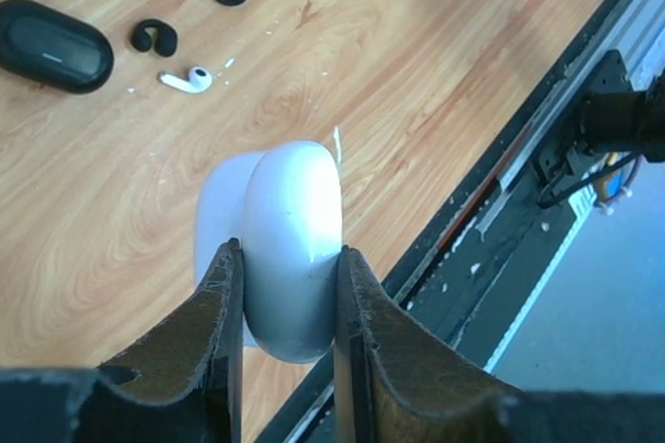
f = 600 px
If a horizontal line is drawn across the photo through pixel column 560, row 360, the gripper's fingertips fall above it.
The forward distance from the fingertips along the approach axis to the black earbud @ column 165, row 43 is 0.211 meters.
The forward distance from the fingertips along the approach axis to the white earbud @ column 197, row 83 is 0.203 meters.
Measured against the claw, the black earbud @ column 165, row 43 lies left.
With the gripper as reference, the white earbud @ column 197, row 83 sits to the left.
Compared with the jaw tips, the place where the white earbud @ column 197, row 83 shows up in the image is higher.
